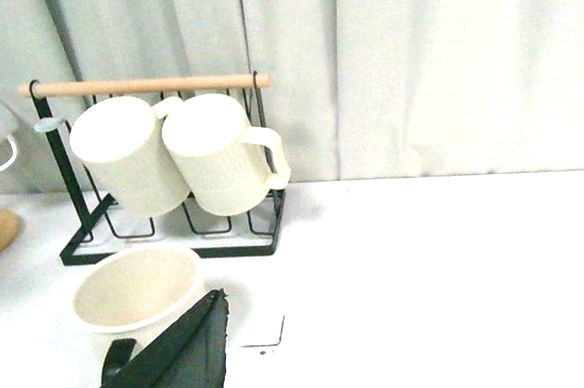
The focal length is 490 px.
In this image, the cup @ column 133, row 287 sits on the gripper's left.
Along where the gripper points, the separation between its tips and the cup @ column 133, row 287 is 8.9 inches.
